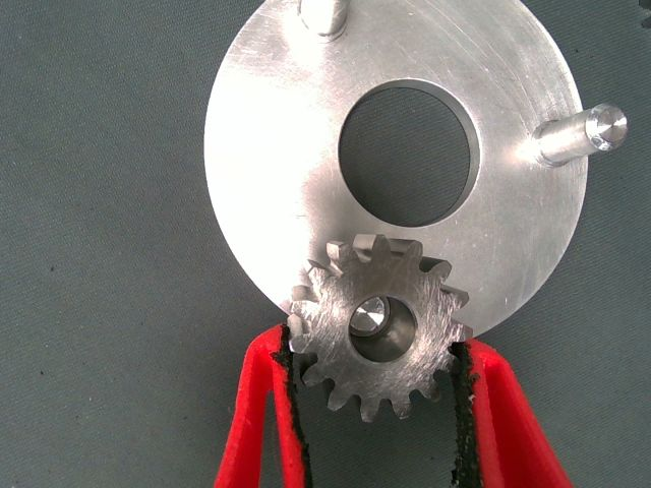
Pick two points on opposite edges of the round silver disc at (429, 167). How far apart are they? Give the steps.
Actual span ≈ 13.4 cm
Edges: (206, 167), (586, 167)
Apparent span = 586 − 206 = 380 px
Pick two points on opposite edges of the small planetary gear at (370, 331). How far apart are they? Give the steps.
Actual span ≈ 4.2 cm
Edges: (329, 405), (421, 244)
Apparent span = √((421 − 329)² + (405 − 244)²) = 185 px
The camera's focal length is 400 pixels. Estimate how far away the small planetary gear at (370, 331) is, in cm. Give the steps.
Depth = focal length × actual span / apparent span = 400 × 4.2 / 185 = 9.1 cm
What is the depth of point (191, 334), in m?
0.129
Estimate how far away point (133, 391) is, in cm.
12.6
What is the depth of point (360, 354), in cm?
8.7
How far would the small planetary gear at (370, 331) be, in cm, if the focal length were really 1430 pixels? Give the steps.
Depth = focal length × actual span / apparent span = 1430 × 4.2 / 185 = 32.5 cm
